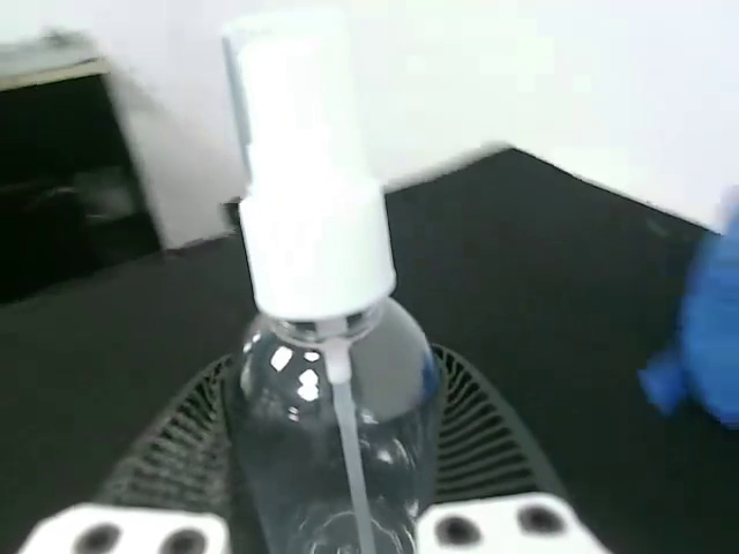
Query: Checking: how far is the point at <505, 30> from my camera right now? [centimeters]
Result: 55 cm.
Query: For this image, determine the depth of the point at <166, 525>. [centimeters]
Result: 8 cm.
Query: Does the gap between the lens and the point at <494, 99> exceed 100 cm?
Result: No.
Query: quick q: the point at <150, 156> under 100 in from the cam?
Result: Yes.
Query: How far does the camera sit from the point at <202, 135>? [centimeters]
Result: 133 cm.
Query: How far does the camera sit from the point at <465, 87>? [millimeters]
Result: 634 mm.
